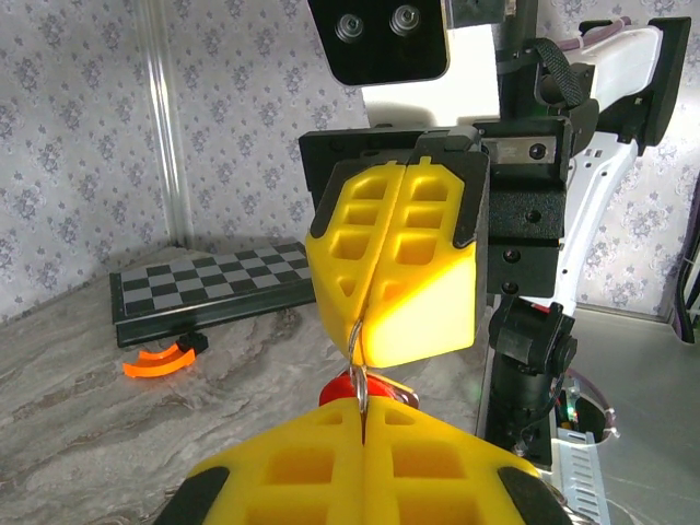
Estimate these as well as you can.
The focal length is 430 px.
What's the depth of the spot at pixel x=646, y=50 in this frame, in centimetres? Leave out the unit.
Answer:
37.7
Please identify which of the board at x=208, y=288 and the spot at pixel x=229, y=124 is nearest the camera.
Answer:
board at x=208, y=288
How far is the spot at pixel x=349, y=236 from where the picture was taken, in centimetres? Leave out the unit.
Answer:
12.7
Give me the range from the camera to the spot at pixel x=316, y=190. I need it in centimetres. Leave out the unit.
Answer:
18.1
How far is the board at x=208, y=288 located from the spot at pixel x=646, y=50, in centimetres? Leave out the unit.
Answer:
64.1
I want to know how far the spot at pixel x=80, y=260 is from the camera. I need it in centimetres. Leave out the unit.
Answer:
80.2
